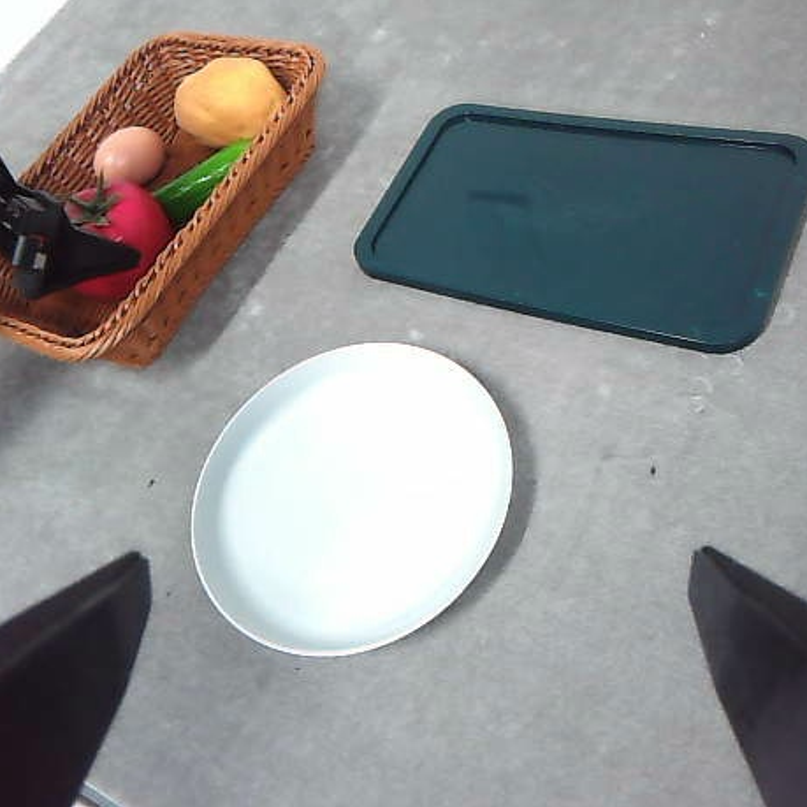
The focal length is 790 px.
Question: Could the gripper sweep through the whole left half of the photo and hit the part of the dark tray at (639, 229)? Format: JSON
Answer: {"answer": "no"}

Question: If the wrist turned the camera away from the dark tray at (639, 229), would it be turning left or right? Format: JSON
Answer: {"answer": "left"}

